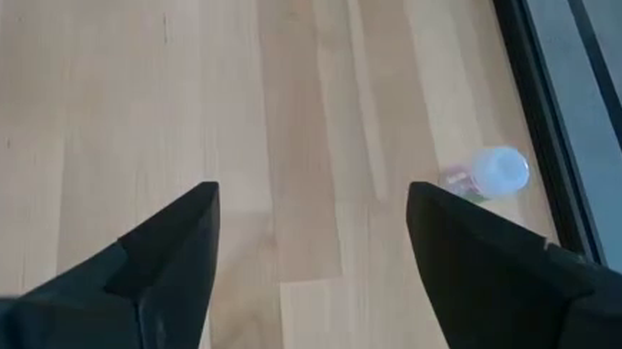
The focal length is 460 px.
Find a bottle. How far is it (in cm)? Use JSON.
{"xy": [492, 176], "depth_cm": 32.2}
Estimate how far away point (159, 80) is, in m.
0.341
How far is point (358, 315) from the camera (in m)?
0.320
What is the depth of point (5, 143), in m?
0.298
